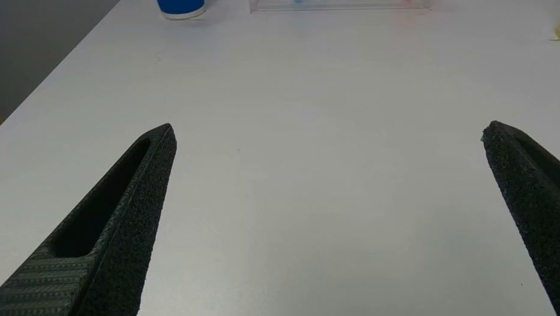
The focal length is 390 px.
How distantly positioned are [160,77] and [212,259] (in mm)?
240

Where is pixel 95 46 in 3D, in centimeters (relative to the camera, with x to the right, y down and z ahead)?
(-22.4, -13.6, 48.3)

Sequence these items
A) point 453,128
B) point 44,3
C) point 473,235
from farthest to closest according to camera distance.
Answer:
point 44,3, point 453,128, point 473,235

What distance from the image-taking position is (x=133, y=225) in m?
0.091

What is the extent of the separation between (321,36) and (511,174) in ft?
1.298

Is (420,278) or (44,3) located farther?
(44,3)

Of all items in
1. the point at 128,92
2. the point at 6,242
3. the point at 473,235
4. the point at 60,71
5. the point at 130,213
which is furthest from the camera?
the point at 60,71

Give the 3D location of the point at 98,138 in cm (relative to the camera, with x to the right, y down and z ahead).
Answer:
(-15.9, -1.8, 35.1)

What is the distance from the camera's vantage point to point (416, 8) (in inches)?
19.95

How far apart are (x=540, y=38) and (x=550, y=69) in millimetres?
74

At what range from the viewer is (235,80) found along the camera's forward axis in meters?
0.404

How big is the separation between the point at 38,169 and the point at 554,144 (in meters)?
0.421

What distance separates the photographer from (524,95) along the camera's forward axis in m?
0.352

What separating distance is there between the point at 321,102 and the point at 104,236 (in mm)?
302

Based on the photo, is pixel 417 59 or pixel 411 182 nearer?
pixel 411 182

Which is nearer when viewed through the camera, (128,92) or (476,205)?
(476,205)

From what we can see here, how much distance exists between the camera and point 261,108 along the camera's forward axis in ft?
1.200

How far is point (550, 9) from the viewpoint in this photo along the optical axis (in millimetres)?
483

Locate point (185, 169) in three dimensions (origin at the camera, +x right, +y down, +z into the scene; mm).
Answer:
(-75, 9, 314)

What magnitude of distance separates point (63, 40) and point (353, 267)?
86.7 centimetres

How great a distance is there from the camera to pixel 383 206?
27.2 cm

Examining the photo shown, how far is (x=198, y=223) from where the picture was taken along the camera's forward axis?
27.5 centimetres

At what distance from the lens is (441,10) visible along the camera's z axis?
1.636ft
